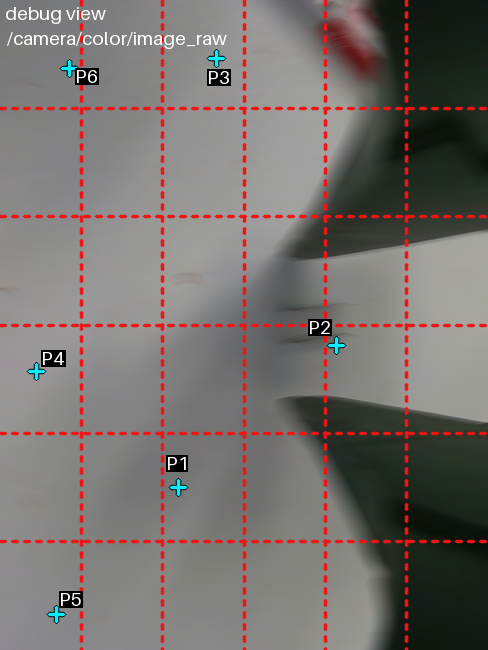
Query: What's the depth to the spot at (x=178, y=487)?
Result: 5.8in
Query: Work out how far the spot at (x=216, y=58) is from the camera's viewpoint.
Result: 5.4in
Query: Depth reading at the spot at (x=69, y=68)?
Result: 4.8in
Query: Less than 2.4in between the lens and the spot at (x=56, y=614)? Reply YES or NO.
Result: NO
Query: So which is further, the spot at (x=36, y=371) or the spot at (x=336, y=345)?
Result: the spot at (x=336, y=345)
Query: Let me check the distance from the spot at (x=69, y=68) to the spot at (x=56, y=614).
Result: 7.0in
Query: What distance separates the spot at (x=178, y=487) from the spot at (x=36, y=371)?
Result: 2.6in
